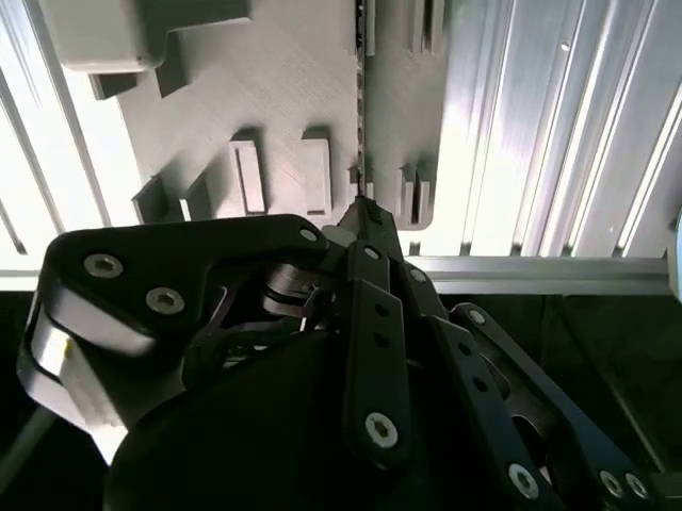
Query: How far does the spot at (66,91) lie from the point of view of this shot?
Result: 274 millimetres
Query: Along the viewing direction, how far away is the grey fixture block seen at (318,176)?
Result: 283 millimetres
Query: Depth to the spot at (227,301), please.
Result: 103 millimetres
Query: Please report the distance between the lens and the spot at (308,359).
Result: 82 millimetres
Query: Of the spot at (292,306) and the spot at (275,79), which lies nearer to the camera?
Result: the spot at (292,306)
Query: I need to know if the spot at (108,52) is closer than 80 millimetres to the camera. Yes or no?
Result: no
Query: Tell me the distance from the viewpoint to the spot at (506,283).
Result: 344 millimetres
Query: The grey fixture block seen at (318,176) is how far from the spot at (275,79)?
Result: 66 millimetres
